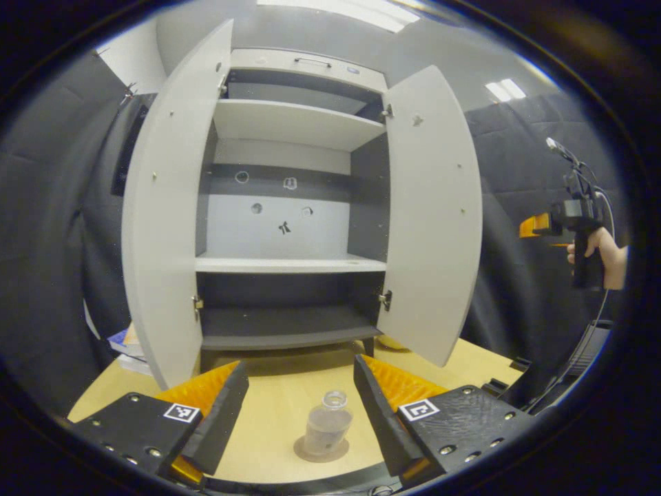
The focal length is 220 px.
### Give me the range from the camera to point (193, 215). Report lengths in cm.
37.0

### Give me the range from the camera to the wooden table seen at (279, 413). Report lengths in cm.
32.9

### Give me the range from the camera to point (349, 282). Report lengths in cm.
74.8

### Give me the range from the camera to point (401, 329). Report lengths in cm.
49.0

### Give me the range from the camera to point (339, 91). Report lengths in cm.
57.5

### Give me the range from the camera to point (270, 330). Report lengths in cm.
51.0

